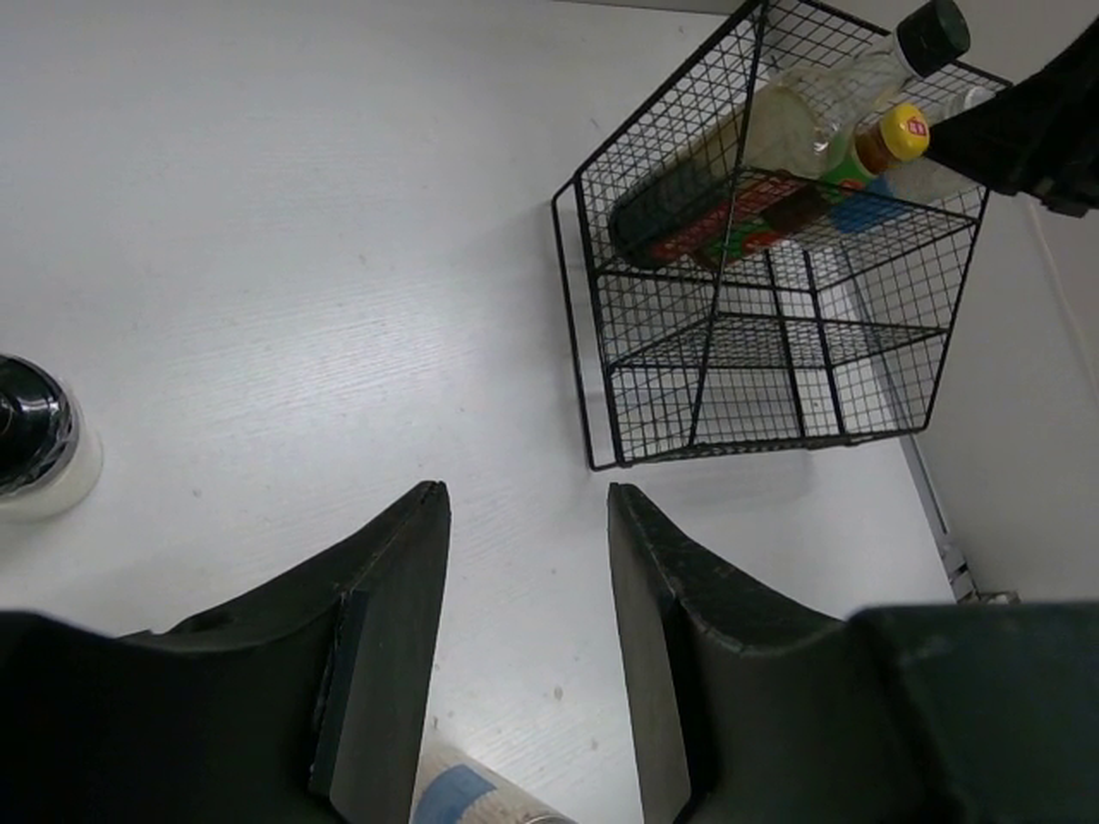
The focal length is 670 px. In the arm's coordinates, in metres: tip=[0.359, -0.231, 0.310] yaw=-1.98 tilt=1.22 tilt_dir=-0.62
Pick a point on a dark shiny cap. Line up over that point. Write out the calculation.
Dark shiny cap: pixel (26, 438)
Spot straight below the gripper: (305, 567)
Gap right in the picture: about -0.124 m
Gap up in the picture: about 0.039 m
Picture right, in the arm's axes = (cos(yaw), sin(yaw)) = (cos(-1.98), sin(-1.98)) = (-0.398, -0.917)
Picture up, in the arm's axes = (-sin(yaw), cos(yaw)) = (0.917, -0.398)
Move = gap right * picture right + gap up * picture up = -0.124 * (-0.398, -0.917) + 0.039 * (0.917, -0.398) = (0.085, 0.098) m
Goal = tip + move = (0.359, -0.231) + (0.085, 0.098) = (0.444, -0.133) m
Distance to move = sqrt(0.085^2 + 0.098^2) = 0.130 m
Lined up before moving (within 0.02 m)? 0.130 >= 0.02, so no
